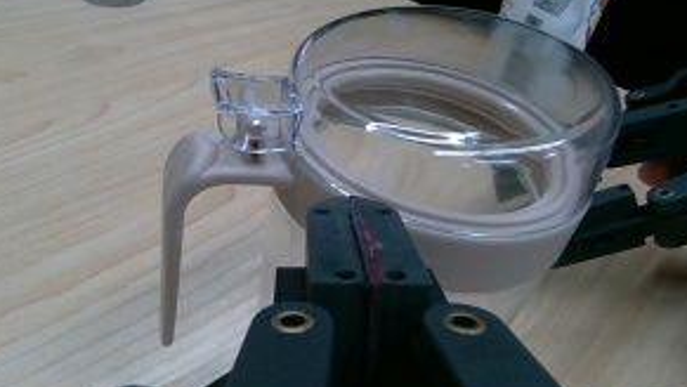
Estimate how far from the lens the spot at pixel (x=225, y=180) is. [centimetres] It's 11.3 cm away.
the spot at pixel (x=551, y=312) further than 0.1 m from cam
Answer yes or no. yes
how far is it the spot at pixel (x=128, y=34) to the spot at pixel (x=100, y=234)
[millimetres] Roughly 208 mm.
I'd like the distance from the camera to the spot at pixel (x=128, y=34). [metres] Looks like 0.359 m.
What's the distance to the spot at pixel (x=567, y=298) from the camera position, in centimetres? Roughly 23.1 cm from the viewpoint.
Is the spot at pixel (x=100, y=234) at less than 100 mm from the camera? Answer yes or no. no
